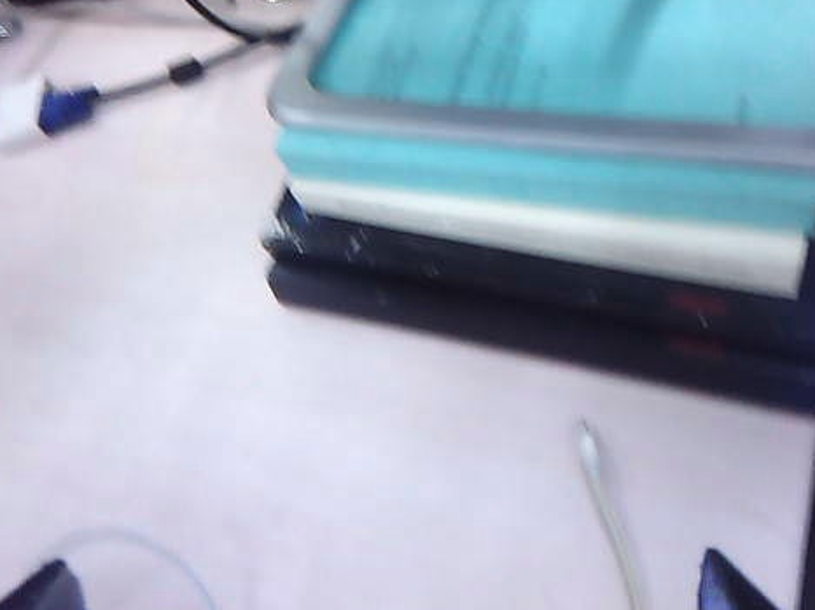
- the turquoise top book horizontal side vs hand: Right.
- forward reach from the jaw tips to the turquoise top book: 31.1cm.
